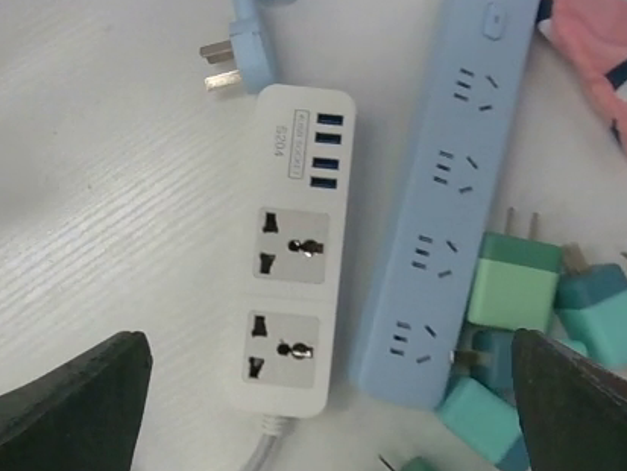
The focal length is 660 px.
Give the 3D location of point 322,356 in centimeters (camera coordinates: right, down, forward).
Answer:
(0.4, 5.7, 30.7)

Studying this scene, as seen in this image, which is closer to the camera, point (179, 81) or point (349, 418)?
point (349, 418)

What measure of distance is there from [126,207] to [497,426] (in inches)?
8.43

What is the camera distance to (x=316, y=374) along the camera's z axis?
1.003 ft

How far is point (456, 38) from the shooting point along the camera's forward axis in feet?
1.049

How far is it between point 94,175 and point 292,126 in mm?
110

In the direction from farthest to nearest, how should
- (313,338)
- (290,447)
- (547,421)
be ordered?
1. (290,447)
2. (313,338)
3. (547,421)

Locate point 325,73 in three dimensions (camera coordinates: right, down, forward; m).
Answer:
(0.007, -0.086, 0.355)

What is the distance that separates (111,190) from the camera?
348 mm

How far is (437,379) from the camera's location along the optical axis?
308mm

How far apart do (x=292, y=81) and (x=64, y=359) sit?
0.187 m

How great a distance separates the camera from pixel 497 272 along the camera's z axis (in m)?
0.315

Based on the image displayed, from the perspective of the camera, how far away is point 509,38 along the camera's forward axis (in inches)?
12.85

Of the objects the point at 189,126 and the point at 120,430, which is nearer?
the point at 120,430

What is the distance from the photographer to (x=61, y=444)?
10.3 centimetres

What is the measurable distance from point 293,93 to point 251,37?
3.3cm

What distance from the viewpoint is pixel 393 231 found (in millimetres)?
310

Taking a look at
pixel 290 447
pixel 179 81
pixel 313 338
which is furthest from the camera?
pixel 179 81

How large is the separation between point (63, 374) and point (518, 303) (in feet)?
0.807

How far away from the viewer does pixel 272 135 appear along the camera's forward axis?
32.0cm

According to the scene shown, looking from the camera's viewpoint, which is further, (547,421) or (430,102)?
(430,102)

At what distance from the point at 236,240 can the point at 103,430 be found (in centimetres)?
22.6

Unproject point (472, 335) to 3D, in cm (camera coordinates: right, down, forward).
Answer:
(8.0, 5.0, 32.6)
